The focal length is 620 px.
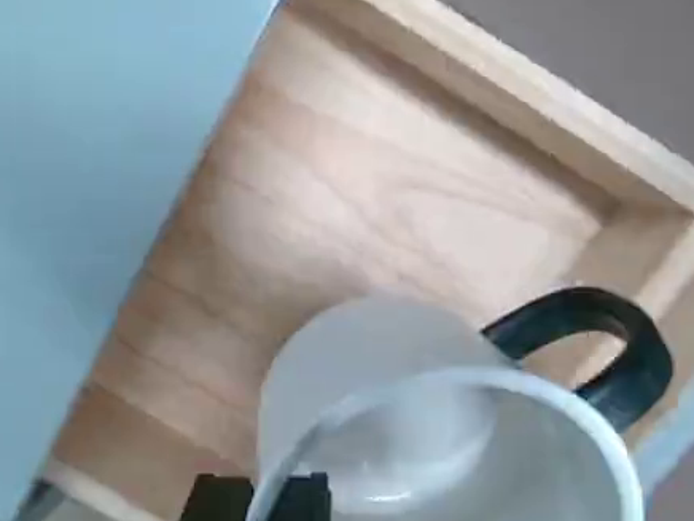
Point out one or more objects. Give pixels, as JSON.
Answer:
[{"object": "white cup", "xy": [456, 458]}]

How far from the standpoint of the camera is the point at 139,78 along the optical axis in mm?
205

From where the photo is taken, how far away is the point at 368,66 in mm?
345

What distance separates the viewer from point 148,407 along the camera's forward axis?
1.247 feet

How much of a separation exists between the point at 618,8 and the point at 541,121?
15.9 centimetres

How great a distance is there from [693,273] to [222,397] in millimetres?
262

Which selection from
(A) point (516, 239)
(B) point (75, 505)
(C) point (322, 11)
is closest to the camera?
(C) point (322, 11)

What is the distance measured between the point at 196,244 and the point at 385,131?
0.127 m

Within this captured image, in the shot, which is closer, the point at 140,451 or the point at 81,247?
the point at 81,247

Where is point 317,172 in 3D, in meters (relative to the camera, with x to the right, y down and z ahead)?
(-0.017, -0.049, 0.354)

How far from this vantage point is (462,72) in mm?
280

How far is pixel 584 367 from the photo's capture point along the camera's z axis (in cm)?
28.0

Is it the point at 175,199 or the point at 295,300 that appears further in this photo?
the point at 295,300

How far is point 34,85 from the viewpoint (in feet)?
0.676

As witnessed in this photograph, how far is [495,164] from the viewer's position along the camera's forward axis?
13.85 inches

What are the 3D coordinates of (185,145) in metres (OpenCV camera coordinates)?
(-0.055, -0.038, 0.208)

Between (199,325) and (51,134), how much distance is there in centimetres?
18.2

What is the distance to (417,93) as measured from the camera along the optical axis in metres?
0.346
